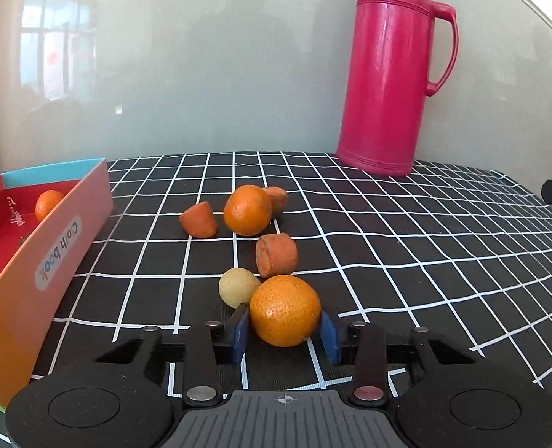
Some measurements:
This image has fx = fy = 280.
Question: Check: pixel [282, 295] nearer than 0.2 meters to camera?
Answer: Yes

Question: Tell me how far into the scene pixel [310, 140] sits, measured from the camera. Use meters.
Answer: 0.479 meters

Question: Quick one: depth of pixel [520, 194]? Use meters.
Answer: 0.427 meters

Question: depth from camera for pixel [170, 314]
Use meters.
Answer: 0.158 meters

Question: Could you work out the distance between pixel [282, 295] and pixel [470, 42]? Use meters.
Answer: 0.638 meters

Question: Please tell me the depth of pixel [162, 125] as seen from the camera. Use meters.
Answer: 0.428 meters

